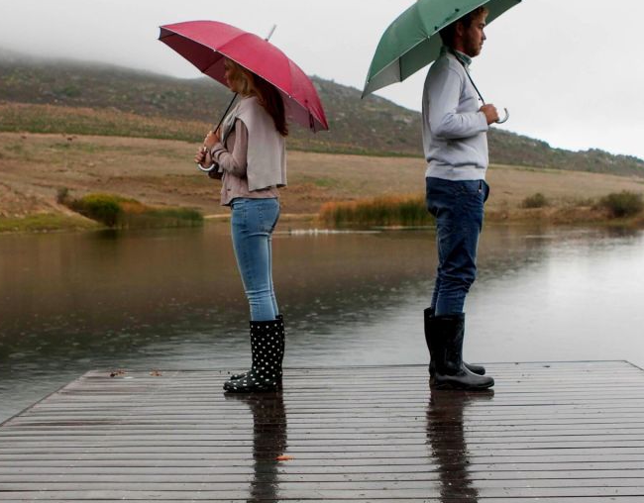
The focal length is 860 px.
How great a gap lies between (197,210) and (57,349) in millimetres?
28141

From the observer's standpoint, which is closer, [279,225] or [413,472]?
[413,472]

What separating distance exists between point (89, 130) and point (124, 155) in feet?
53.2

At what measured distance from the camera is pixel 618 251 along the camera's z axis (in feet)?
58.0

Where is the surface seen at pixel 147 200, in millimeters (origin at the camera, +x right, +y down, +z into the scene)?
(-8567, -2516, 43094)

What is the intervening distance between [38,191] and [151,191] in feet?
38.4

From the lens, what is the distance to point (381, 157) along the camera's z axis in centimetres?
7075

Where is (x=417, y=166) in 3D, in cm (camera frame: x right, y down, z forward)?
(723, -640, 6463)

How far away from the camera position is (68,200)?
34511 millimetres

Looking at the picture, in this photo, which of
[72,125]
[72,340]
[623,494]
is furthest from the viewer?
[72,125]

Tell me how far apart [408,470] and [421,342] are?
5.33m

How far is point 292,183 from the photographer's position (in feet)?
163

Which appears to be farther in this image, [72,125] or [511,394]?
[72,125]

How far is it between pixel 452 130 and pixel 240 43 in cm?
104

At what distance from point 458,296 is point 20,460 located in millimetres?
2002

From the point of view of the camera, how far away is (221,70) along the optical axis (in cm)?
475

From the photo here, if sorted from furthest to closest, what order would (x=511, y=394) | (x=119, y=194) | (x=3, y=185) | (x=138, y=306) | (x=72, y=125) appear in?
1. (x=72, y=125)
2. (x=119, y=194)
3. (x=3, y=185)
4. (x=138, y=306)
5. (x=511, y=394)

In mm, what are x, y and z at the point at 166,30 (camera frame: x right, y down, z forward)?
(-741, -1065, 4198)

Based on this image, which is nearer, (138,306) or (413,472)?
(413,472)

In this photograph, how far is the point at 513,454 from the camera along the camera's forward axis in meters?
3.18

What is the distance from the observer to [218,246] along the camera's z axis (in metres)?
20.6

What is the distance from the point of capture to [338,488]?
2.89 metres

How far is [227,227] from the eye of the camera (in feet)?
101
